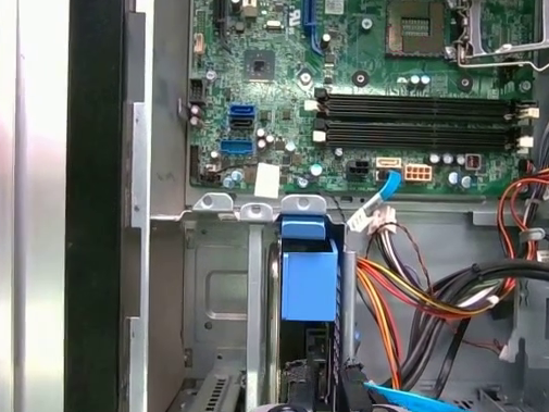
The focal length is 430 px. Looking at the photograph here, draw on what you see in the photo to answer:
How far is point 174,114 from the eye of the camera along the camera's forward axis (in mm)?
279

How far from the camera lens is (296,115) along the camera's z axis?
31.0 centimetres

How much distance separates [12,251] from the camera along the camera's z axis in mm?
332

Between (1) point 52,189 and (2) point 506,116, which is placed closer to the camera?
(2) point 506,116

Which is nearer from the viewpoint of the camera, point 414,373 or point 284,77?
point 414,373

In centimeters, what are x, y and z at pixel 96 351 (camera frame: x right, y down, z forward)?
(-6.2, 5.1, 15.0)

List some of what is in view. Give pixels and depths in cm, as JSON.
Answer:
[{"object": "disk", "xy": [309, 315], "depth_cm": 16.5}, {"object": "green motherboard", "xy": [364, 77], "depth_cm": 30.9}]

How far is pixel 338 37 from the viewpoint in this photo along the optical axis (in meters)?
0.31

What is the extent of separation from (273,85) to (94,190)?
19.0 cm

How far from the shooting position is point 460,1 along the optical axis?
306mm

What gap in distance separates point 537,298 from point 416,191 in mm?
105

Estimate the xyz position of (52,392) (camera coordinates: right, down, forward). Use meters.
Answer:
(-0.168, 0.142, 0.327)

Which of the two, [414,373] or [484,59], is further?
[484,59]

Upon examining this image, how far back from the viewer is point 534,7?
0.994 feet

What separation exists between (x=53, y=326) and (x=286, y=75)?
0.837 feet

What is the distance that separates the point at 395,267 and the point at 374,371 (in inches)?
3.35

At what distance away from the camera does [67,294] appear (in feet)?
0.50

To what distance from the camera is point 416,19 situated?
1.015ft
